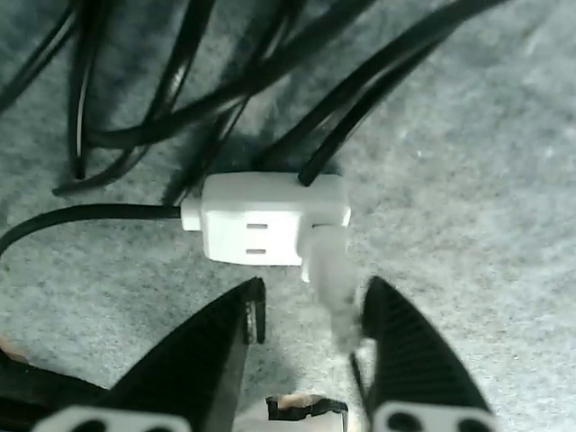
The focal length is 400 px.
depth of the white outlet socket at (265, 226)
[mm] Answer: It's roughly 135 millimetres from the lens.
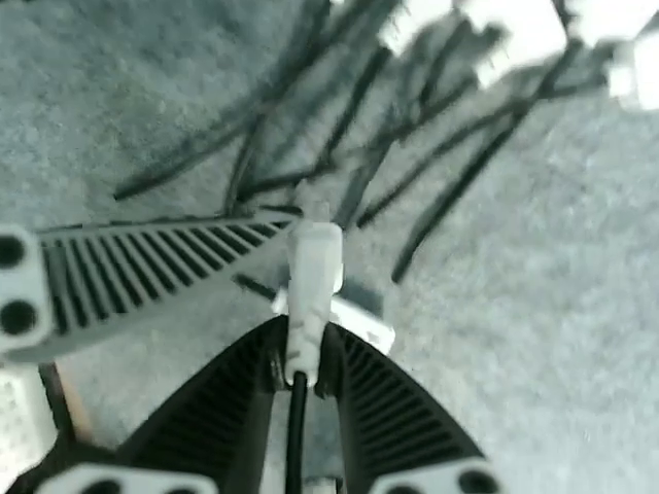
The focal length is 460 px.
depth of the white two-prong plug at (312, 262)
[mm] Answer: It's roughly 123 millimetres from the lens.
